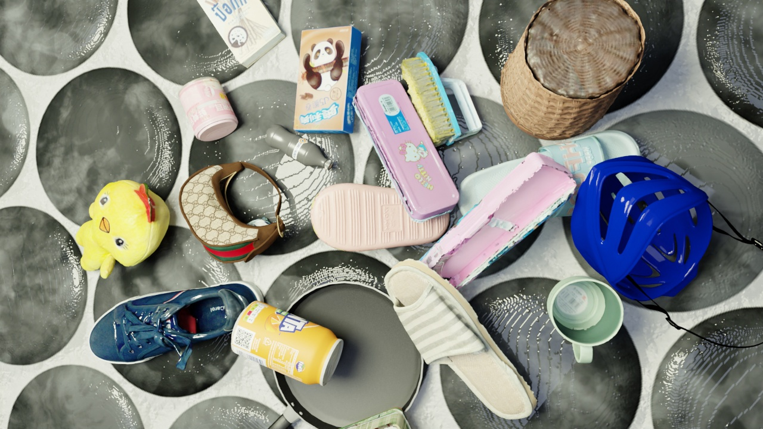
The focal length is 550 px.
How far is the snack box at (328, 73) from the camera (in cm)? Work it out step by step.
Opposite edges: (332, 27), (323, 132)
Real size across the line of sight ≈ 15.5 cm
Size in the image = √((332 - 323)² + (132 - 27)²) = 105 px
Distance = focal length × real size / size in the image = 550 × 15.5 / 105 = 81.2 cm
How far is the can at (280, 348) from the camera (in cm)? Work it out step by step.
Opposite edges: (234, 322), (337, 364)
Real size across the line of sight ≈ 15.5 cm
Size in the image = √((337 - 234)² + (364 - 322)²) = 111 px
Distance = focal length × real size / size in the image = 550 × 15.5 / 111 = 76.8 cm
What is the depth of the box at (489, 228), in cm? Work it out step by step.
Opposite edges: (441, 277), (561, 164)
Real size across the line of sight ≈ 20.9 cm
Size in the image = √((561 - 441)² + (277 - 164)²) = 165 px
Distance = focal length × real size / size in the image = 550 × 20.9 / 165 = 69.7 cm
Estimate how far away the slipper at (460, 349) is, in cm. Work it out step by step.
Opposite edges: (396, 263), (510, 419)
Real size across the line of sight ≈ 25.6 cm
Size in the image = √((510 - 396)² + (419 - 263)²) = 193 px
Distance = focal length × real size / size in the image = 550 × 25.6 / 193 = 73.0 cm
